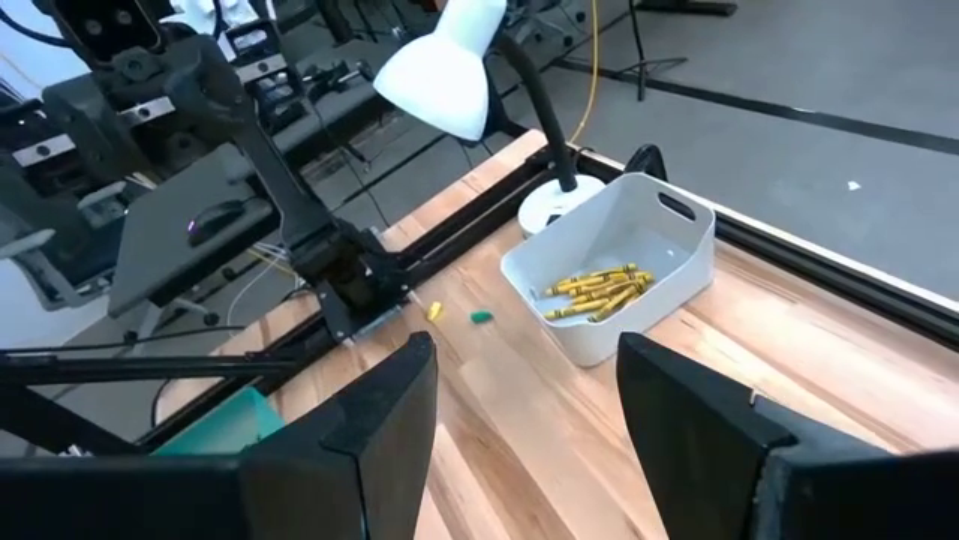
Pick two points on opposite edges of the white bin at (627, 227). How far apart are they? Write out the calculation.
Actual span ≈ 15.5 cm
Edges: (581, 205), (661, 317)
Apparent span = √((661 − 581)² + (317 − 205)²) = 138 px
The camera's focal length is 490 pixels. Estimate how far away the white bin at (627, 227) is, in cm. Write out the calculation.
Distance from the camera = focal length × actual span ÷ apparent span = 490 × 15.5 ÷ 138 = 55.0 cm
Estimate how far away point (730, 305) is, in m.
0.48
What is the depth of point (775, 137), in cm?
185.2
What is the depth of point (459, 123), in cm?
50.5
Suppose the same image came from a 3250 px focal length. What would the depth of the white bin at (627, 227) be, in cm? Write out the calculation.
Distance from the camera = focal length × actual span ÷ apparent span = 3250 × 15.5 ÷ 138 = 365.0 cm
